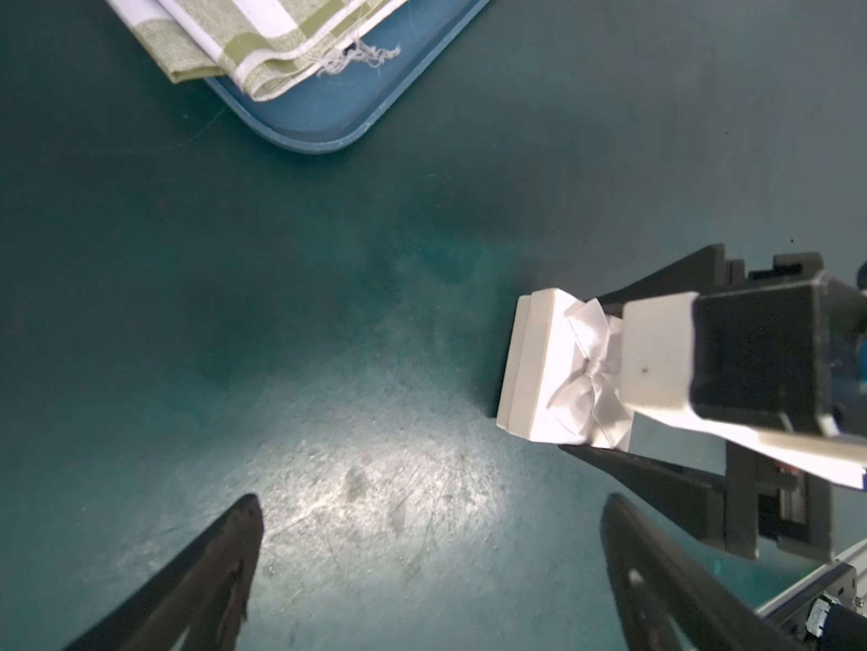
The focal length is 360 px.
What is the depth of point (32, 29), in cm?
12.7
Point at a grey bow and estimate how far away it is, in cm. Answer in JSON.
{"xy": [586, 405], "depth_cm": 18.6}
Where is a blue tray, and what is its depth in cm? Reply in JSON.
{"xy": [329, 109], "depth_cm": 16.6}
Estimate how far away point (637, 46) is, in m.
0.269
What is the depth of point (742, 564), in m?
0.332
